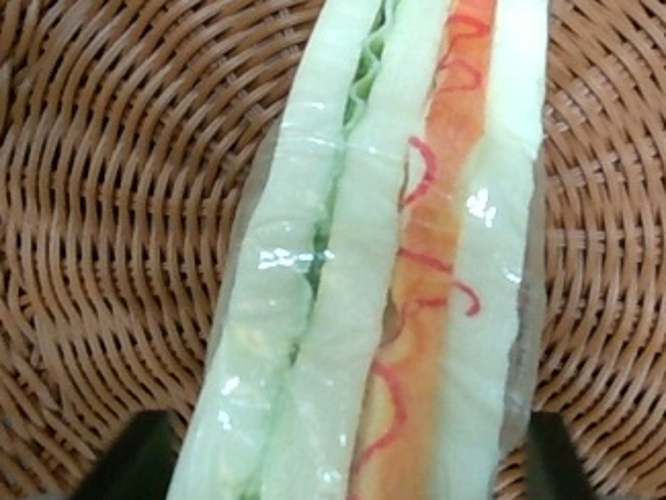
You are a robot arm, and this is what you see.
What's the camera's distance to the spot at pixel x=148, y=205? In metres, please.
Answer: ~0.226 m
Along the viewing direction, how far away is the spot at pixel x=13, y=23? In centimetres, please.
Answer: ~21.3 cm
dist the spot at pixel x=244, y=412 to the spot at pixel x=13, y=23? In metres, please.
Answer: ~0.140 m
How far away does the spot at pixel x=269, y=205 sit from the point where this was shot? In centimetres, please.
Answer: ~14.3 cm
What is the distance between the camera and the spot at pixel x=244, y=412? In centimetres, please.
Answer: ~12.6 cm
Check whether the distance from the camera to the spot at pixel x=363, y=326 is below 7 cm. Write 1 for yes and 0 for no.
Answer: 0
